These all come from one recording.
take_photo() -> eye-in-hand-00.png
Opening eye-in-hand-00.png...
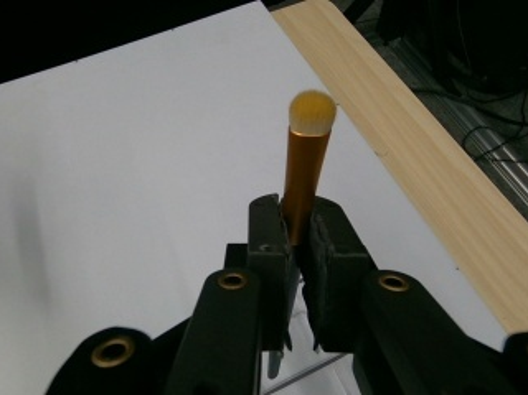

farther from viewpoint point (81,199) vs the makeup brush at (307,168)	point (81,199)
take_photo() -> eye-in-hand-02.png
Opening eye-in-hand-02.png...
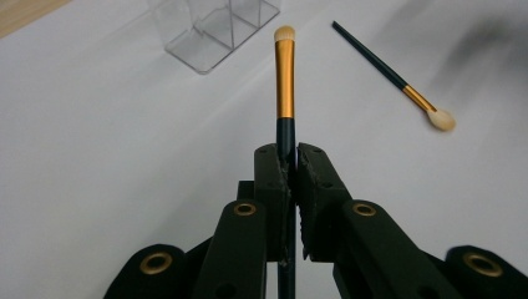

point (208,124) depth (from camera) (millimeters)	237
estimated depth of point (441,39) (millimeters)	294
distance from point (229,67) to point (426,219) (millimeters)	217
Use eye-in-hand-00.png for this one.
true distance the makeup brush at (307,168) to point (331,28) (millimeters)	453
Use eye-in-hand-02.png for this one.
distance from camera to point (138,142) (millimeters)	228
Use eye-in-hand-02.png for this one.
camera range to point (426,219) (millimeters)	207
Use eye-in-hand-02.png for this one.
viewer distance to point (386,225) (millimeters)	64
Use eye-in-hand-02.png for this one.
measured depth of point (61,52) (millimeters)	269
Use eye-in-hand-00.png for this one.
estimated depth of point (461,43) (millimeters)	1262
